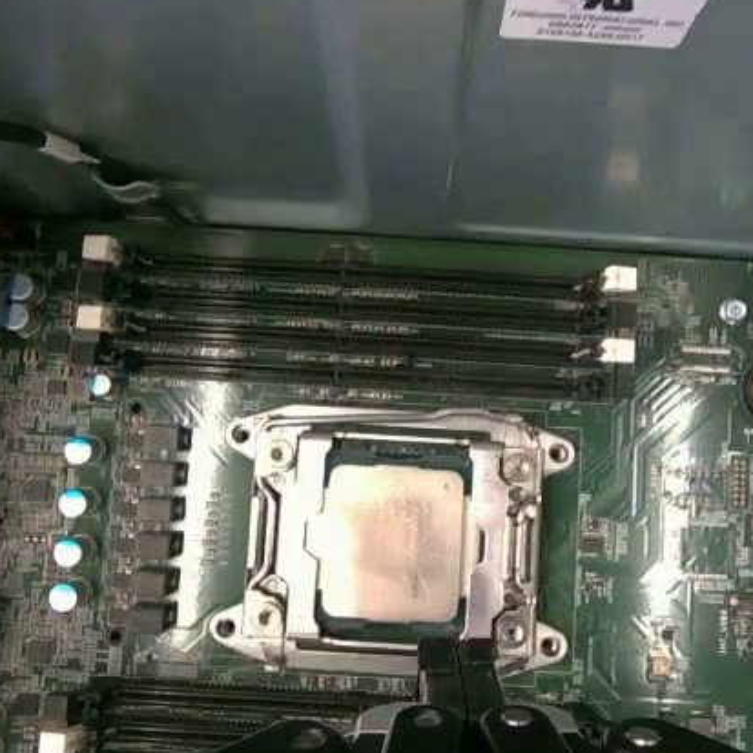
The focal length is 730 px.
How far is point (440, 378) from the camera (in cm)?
21.4
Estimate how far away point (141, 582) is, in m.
0.203
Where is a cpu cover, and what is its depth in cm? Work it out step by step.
Position in the image: (524, 526)
Opposite edges: (371, 674), (383, 410)
Size in pixels = √((383 - 371)² + (674 - 410)²) = 264 px
Physical size ≈ 7.6 cm
Depth = focal length × physical size / size in pixels = 730 × 7.6 / 264 = 21.0 cm
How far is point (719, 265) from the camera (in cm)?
22.1
